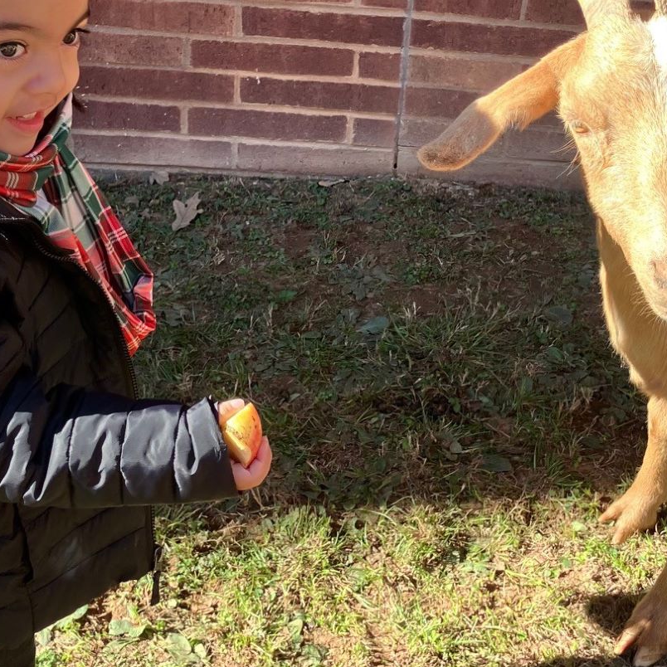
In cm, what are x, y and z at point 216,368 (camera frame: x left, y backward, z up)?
(40, -365, -12)

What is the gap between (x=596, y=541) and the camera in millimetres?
3178

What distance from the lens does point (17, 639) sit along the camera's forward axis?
194 centimetres

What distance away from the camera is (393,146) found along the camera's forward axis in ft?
15.3

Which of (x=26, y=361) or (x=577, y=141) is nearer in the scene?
(x=26, y=361)

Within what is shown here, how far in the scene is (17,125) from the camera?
1747mm

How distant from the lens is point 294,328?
3.86 m

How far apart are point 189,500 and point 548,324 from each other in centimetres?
252

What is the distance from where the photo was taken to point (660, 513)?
3.32m

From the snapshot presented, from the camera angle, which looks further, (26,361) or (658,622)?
(658,622)

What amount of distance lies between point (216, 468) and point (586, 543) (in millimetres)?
1852

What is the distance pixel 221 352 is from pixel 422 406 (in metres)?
0.74

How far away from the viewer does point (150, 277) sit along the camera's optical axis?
2.20 m

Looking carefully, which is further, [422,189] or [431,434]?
[422,189]

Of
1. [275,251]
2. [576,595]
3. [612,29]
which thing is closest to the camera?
[612,29]

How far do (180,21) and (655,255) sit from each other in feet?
9.09

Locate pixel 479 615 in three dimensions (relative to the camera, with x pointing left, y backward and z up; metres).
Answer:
(-0.40, -2.95, -0.77)

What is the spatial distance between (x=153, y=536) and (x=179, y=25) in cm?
278

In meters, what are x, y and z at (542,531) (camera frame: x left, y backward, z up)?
(-0.62, -3.20, -0.59)

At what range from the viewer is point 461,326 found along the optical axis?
150 inches

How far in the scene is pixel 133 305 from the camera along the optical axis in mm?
2120

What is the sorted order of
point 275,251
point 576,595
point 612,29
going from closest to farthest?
point 612,29 → point 576,595 → point 275,251

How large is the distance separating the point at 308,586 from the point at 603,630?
0.81 meters
